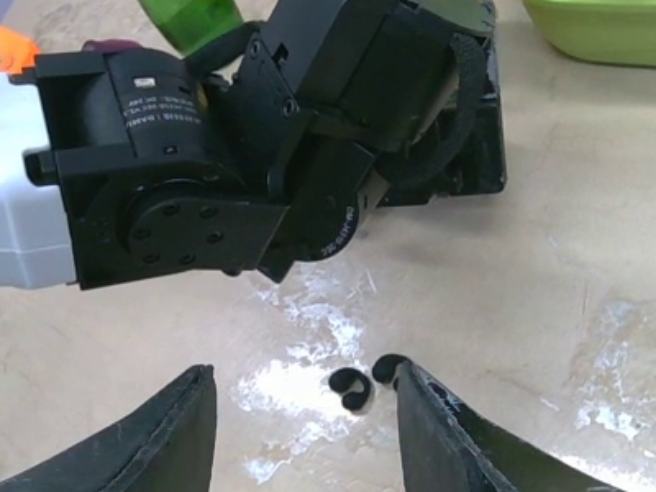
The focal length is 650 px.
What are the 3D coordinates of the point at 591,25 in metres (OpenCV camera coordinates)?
(0.152, -0.127, 0.388)

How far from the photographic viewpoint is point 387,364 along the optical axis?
1.255 ft

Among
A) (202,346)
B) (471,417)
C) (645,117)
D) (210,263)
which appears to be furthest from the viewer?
(202,346)

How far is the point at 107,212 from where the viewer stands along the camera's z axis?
20.9 centimetres

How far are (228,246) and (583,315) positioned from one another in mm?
221

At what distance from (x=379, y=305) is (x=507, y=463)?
0.33 m

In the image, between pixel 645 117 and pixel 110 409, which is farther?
pixel 110 409

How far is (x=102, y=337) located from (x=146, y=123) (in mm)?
319

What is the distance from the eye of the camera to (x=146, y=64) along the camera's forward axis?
0.758ft

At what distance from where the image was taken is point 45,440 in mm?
463

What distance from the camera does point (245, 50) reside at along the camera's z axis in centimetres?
25.9

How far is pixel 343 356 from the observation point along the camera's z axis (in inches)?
15.96

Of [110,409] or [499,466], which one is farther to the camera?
[110,409]

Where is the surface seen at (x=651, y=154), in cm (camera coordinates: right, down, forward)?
(19.2, -5.4, 39.2)

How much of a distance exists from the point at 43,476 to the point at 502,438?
0.07 meters

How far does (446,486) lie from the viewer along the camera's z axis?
3.58 inches

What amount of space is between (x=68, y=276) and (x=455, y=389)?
0.762 feet

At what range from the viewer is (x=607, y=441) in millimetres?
327

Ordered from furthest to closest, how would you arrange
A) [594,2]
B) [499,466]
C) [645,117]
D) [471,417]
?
[645,117]
[594,2]
[471,417]
[499,466]

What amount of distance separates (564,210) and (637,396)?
0.390 feet

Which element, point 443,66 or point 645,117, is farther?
point 645,117

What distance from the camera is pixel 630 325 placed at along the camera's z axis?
35.1cm

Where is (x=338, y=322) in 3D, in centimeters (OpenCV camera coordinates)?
(0.7, 5.0, 41.8)
